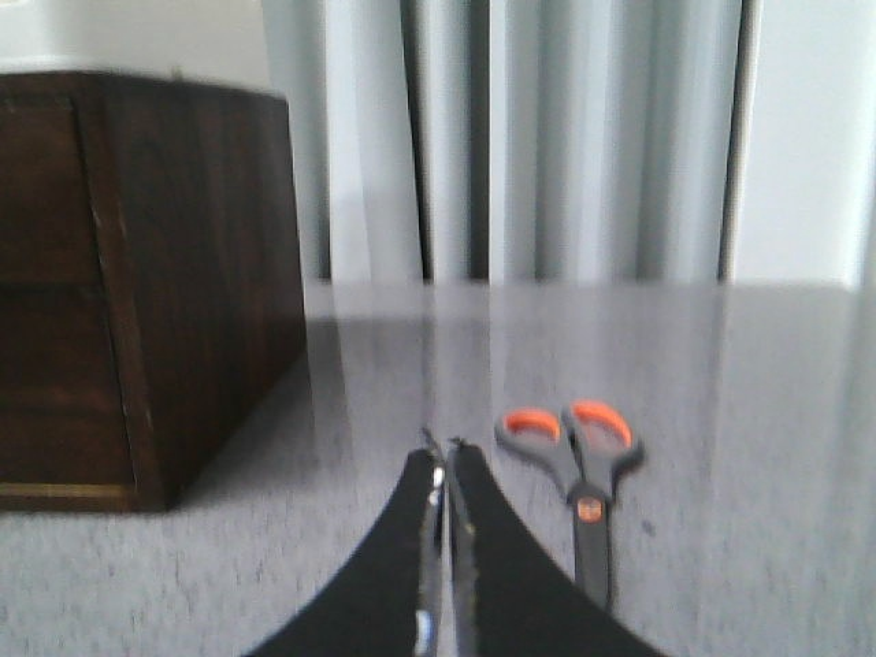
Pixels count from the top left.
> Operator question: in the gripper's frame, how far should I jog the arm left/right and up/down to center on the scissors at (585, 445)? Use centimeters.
Move 7.9 cm right and 12.3 cm down.
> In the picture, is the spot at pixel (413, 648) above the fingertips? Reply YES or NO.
NO.
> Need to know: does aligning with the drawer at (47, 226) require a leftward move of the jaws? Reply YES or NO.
YES.
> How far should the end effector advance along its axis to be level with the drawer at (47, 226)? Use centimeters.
The drawer at (47, 226) is 17.9 cm ahead.
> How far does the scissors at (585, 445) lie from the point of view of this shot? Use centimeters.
Roughly 36.2 cm.
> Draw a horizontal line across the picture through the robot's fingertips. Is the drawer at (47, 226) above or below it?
The drawer at (47, 226) appears above the robot's fingertips in the picture.
